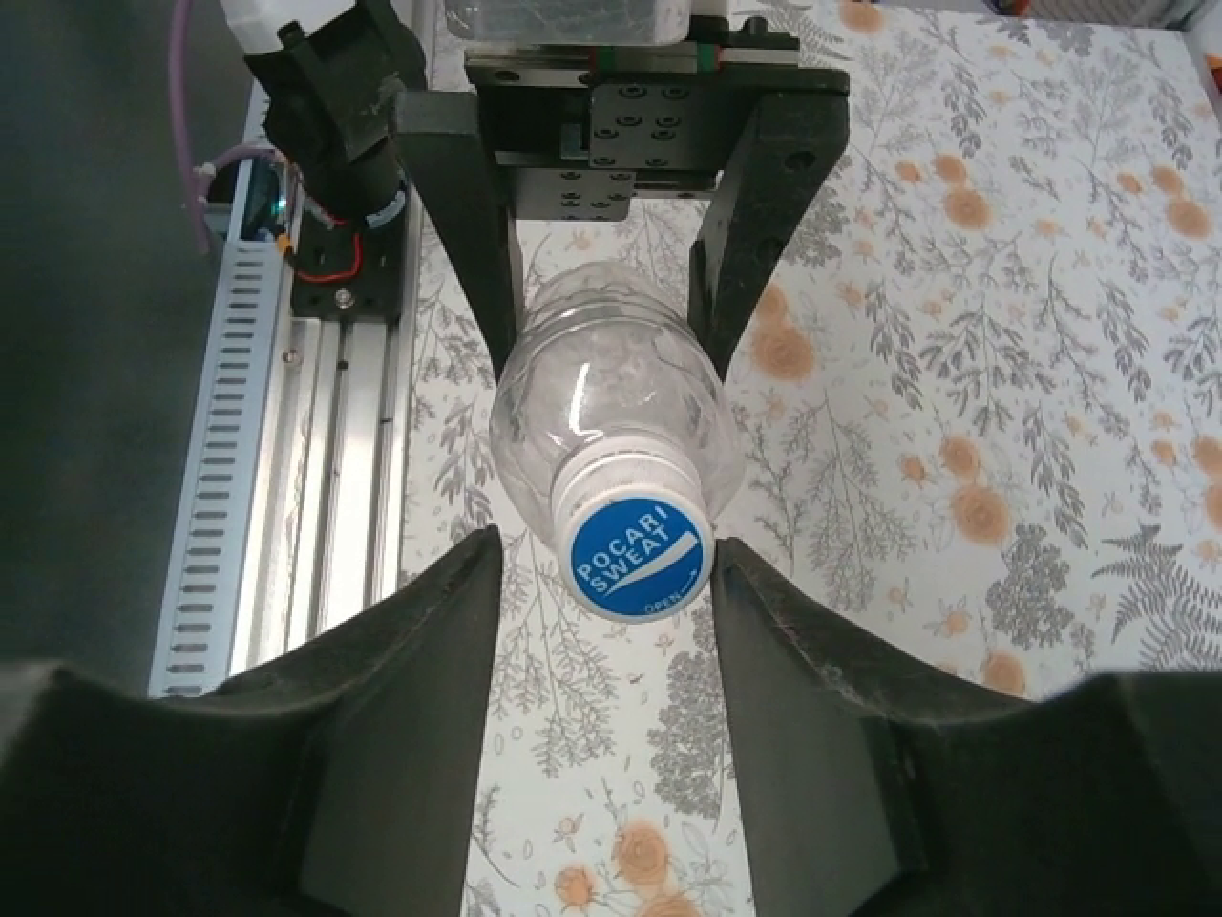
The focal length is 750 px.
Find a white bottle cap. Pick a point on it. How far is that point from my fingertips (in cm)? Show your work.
Where the fingertips would meet: at (605, 552), depth ≈ 14.9 cm
White bottle cap: at (631, 516), depth ≈ 13.5 cm
Forward = object depth - fingertip depth = 13.5 - 14.9 = -1.4 cm
Right of the fingertips ≈ 0.5 cm
Down from the fingertips ≈ -0.8 cm
Straight-line distance = sqrt(forward^2 + right^2 + down^2) = sqrt((-1.4)^2 + 0.5^2 + (-0.8)^2) = 1.7 cm
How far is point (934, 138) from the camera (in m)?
0.630
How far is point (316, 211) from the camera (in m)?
0.506
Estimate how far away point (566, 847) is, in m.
0.402
